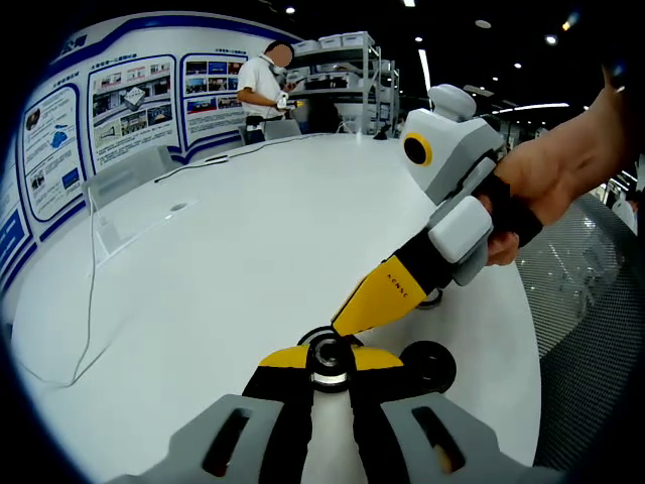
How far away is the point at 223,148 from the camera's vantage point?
6.797ft

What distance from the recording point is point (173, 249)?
0.245m

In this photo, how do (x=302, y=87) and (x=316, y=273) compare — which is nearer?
(x=316, y=273)

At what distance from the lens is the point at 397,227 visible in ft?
0.931

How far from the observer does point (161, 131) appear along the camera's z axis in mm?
1319

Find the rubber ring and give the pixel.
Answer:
[309, 339]

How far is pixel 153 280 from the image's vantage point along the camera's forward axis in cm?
19.2

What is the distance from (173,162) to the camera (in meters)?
1.598

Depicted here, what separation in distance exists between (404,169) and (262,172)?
0.396 m

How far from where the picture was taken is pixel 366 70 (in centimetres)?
164.0

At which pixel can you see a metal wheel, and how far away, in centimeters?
[331,353], 12.3 centimeters

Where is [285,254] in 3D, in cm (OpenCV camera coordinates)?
(-4.7, 0.7, 23.5)

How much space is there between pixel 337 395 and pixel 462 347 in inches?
4.09

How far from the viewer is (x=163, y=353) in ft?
0.404

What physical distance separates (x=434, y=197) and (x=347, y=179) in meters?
0.321

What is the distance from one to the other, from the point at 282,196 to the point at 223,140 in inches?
90.05

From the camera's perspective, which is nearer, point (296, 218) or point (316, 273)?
point (316, 273)

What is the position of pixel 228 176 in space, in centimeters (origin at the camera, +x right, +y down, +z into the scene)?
(-27.9, -19.8, 52.9)

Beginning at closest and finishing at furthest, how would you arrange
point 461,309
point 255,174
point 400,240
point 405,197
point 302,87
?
point 461,309 → point 400,240 → point 405,197 → point 255,174 → point 302,87
